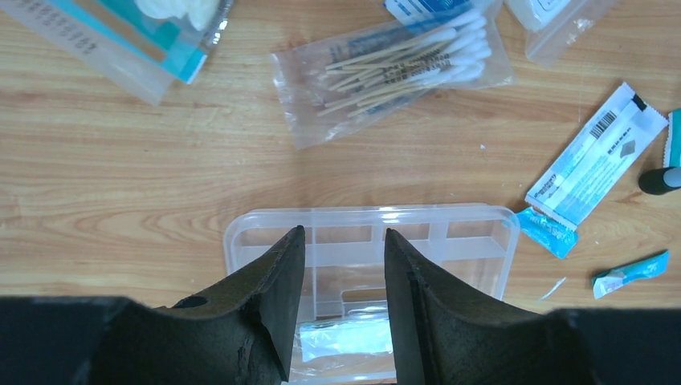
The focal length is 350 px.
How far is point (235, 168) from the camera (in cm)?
22.9
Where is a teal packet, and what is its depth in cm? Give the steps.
Position in the image: (542, 228)
Opposite edges: (537, 241), (552, 220)
Size in the image = √((552 − 537)² + (241 − 220)²) = 26 px
Real size ≈ 2.1 cm
Distance = focal length × real size / size in the image = 350 × 2.1 / 26 = 28.3 cm
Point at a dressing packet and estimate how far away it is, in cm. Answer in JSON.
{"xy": [617, 132], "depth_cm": 25.0}
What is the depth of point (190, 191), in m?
0.23
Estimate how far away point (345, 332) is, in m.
0.29
